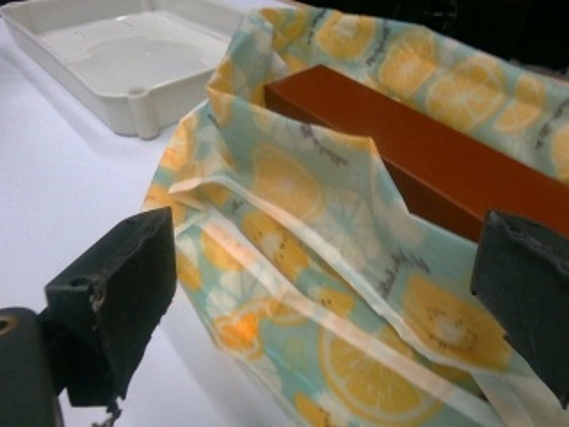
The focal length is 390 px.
**what is distance of the box at [443, 168] to the camera
(Unit: inches)**
7.1 inches

**Quick sanity check: the surface at [301, 63] more than 9 inches out from the camera? True or false?**
true

**Compute the depth of the surface at [441, 337] in camera coordinates. (Unit: inches)**
5.7 inches

**Figure out whether the surface at [6, 292] or the surface at [313, 388] is nearer the camera.**
the surface at [313, 388]

**What's the distance from my viewpoint to the surface at [185, 34] in inches?**
19.0 inches

**Checking: how far is the surface at [413, 385] from my camera right now in inches?**
5.6 inches

**is the camera less than 7 inches away from the surface at [395, 89]
True or false?**
false

